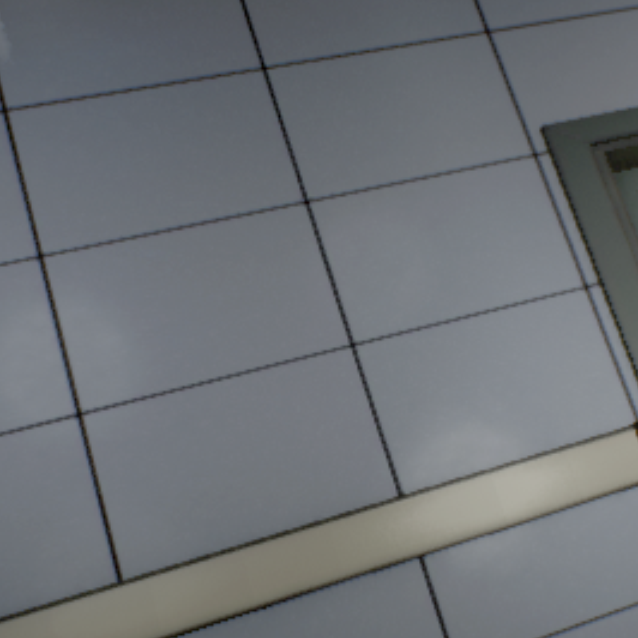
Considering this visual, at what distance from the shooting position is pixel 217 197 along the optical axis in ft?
7.97

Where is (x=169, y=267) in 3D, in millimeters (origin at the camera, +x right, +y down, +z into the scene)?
(-444, -142, 2334)

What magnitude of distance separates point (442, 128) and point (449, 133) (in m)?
0.03

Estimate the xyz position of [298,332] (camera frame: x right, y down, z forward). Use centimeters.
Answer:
(-6, 5, 232)

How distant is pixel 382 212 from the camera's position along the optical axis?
98.2 inches

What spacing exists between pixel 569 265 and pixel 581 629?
3.76 feet

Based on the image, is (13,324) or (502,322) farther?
(502,322)

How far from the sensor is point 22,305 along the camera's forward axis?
2.24 metres

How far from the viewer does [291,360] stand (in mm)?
2290

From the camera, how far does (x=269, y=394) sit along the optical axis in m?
2.25

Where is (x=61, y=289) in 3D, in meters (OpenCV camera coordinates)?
(-0.74, -0.08, 2.27)

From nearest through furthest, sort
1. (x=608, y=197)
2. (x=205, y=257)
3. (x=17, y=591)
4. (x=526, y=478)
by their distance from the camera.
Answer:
(x=17, y=591) < (x=526, y=478) < (x=205, y=257) < (x=608, y=197)

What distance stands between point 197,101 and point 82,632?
1620mm

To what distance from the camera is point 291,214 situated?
8.02 feet

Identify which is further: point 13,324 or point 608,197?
point 608,197

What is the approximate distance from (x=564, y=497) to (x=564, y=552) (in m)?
0.17

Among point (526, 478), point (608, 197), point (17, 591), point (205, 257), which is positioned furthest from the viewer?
point (608, 197)

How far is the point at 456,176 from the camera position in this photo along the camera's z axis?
8.45 feet

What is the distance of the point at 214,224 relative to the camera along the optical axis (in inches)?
94.5

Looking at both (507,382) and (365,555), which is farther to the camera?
(507,382)

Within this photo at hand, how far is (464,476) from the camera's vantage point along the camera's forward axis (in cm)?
225

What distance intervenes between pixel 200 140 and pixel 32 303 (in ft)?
2.38

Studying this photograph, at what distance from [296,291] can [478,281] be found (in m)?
0.59
